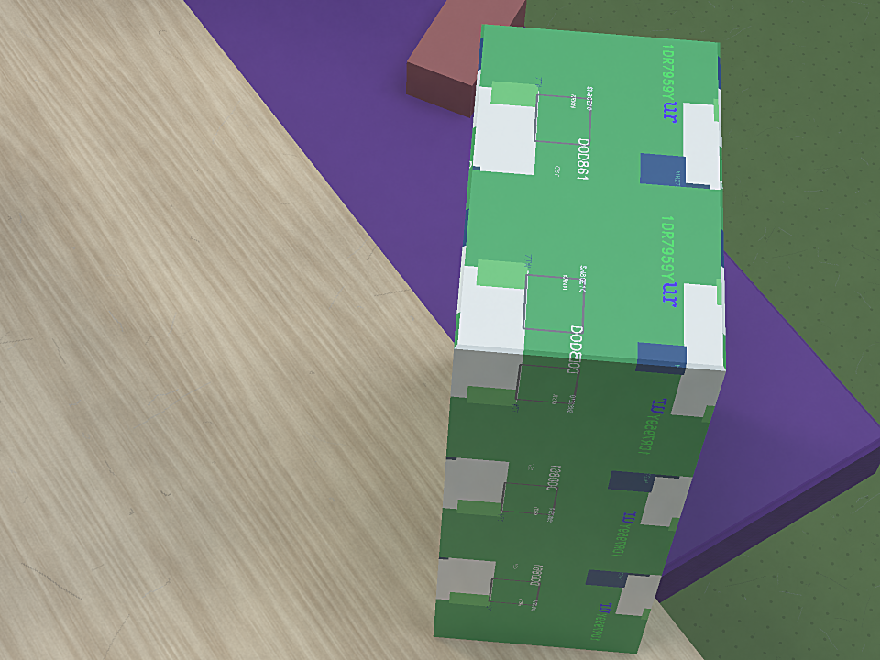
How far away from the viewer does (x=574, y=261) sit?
1.331 ft

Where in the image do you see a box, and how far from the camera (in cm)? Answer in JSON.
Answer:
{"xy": [580, 334], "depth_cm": 39.4}

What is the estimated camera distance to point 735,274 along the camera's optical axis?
23.92 inches

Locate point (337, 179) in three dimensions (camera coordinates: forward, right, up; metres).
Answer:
(0.625, -0.037, 0.054)

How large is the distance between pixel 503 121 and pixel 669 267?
58 millimetres

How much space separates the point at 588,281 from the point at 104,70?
304 mm

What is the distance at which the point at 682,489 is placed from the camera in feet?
1.44

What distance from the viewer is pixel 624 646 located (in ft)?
1.70

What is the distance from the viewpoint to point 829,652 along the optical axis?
140.3 cm

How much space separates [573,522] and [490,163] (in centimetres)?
10.0

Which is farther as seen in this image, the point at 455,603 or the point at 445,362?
the point at 445,362

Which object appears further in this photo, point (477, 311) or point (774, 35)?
point (774, 35)

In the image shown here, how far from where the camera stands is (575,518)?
1.491 feet

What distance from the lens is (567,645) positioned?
1.711 feet

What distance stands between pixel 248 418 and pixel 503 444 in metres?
0.16

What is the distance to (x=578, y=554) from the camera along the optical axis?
47.1 centimetres

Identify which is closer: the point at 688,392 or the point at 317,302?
the point at 688,392

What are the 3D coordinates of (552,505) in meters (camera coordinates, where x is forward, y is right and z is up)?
(0.449, 0.029, -0.045)
